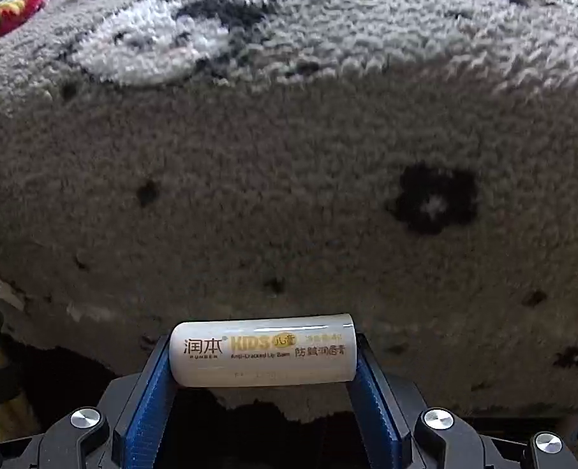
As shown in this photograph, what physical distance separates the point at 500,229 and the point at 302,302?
81 millimetres

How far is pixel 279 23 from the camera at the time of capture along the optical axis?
13.7cm

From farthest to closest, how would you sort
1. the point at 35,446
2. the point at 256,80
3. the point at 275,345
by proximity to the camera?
the point at 256,80
the point at 275,345
the point at 35,446

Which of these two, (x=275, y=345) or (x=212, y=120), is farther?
(x=212, y=120)

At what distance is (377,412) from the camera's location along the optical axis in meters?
0.085

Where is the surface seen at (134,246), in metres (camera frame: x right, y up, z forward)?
(-0.064, -0.005, 0.156)

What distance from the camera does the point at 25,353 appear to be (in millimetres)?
492

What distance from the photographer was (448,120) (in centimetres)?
11.5

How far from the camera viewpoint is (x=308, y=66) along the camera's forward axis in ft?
0.409

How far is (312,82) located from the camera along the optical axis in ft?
0.402

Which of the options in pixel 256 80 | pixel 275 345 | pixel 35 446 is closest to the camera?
pixel 35 446

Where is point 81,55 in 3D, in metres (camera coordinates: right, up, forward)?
(-0.094, 0.085, 0.151)

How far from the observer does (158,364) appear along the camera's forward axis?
0.101 metres

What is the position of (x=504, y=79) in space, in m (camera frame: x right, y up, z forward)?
(0.073, 0.052, 0.110)

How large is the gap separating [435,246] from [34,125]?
174mm

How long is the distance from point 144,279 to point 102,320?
69 mm

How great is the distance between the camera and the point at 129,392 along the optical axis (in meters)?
0.086

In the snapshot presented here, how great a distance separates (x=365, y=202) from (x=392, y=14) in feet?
0.255

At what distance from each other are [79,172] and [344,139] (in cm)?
10.6

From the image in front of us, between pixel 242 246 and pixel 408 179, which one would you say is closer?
pixel 408 179

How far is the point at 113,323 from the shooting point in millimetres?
210

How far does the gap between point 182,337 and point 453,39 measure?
0.440 feet

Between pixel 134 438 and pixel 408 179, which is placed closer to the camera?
pixel 134 438
